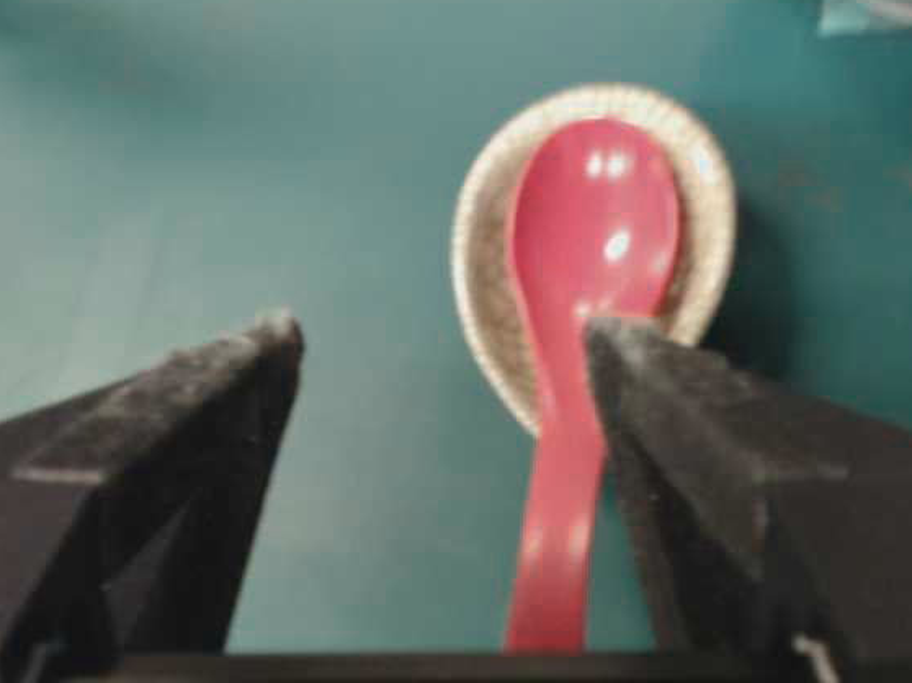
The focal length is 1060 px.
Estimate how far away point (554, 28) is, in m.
0.318
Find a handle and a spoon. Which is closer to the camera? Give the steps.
Handle: pixel (549, 600), depth ~ 20.0 cm
Spoon: pixel (592, 226), depth ~ 26.1 cm
Comparison: 20.0 < 26.1
Closer: handle
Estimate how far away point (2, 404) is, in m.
0.300
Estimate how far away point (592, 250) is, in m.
0.260
